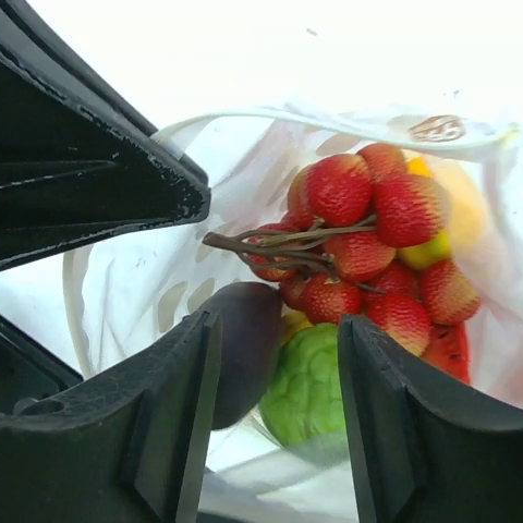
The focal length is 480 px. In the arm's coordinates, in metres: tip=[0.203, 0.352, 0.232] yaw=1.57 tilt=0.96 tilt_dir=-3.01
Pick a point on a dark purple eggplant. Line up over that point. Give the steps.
Dark purple eggplant: at (253, 353)
Going straight down, the gripper lands at: (319, 308)
Gap right in the picture: about -0.019 m
Gap up in the picture: about -0.017 m
Picture right, in the arm's axes = (cos(yaw), sin(yaw)) = (cos(1.57), sin(1.57)) = (0.001, 1.000)
Picture up, in the arm's axes = (-sin(yaw), cos(yaw)) = (-1.000, 0.001)
Move = gap right * picture right + gap up * picture up = -0.019 * (0.001, 1.000) + (-0.017) * (-1.000, 0.001) = (0.017, -0.019) m
Target = tip + move = (0.203, 0.352) + (0.017, -0.019) = (0.220, 0.333) m
Length of the move = sqrt(0.017^2 + (-0.019)^2) = 0.025 m
Lined up before moving (within 0.02 m)? 0.025 >= 0.02, so no
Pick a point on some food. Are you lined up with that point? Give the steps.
Food: at (301, 408)
Going straight down, the gripper lands at: (319, 308)
Gap right in the picture: about -0.006 m
Gap up in the picture: about -0.048 m
Picture right, in the arm's axes = (cos(yaw), sin(yaw)) = (cos(1.57), sin(1.57)) = (0.001, 1.000)
Picture up, in the arm's axes = (-sin(yaw), cos(yaw)) = (-1.000, 0.001)
Move = gap right * picture right + gap up * picture up = -0.006 * (0.001, 1.000) + (-0.048) * (-1.000, 0.001) = (0.048, -0.006) m
Target = tip + move = (0.203, 0.352) + (0.048, -0.006) = (0.251, 0.346) m
Length of the move = sqrt(0.048^2 + (-0.006)^2) = 0.048 m
Lined up (within 0.02 m)? 0.048 >= 0.02, so no
